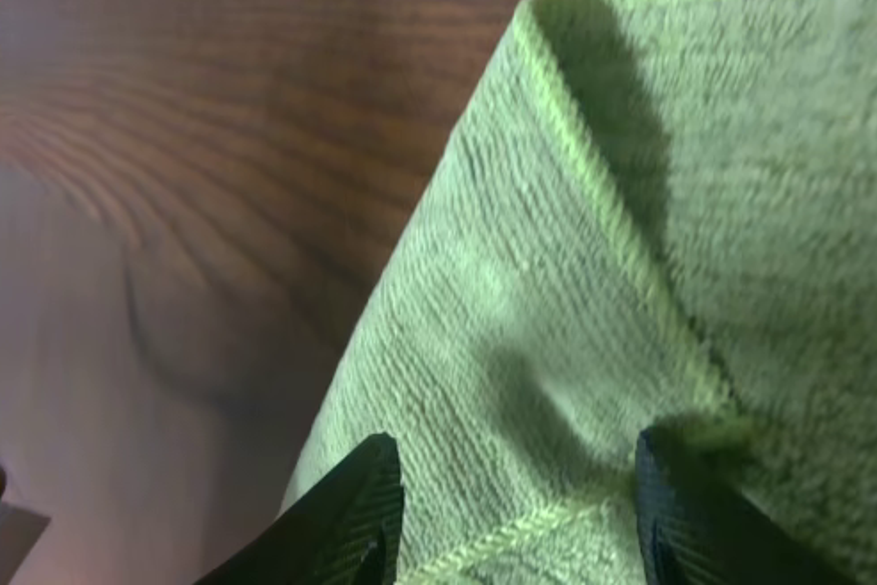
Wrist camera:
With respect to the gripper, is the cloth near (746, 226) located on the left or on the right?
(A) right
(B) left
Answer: (A)
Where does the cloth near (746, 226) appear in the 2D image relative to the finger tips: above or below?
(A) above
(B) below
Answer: (A)
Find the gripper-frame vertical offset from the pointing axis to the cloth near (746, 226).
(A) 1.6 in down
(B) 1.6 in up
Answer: (B)
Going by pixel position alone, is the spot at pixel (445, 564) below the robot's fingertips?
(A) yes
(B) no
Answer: (A)
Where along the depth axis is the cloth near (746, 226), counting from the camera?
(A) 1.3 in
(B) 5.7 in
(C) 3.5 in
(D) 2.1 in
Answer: (C)
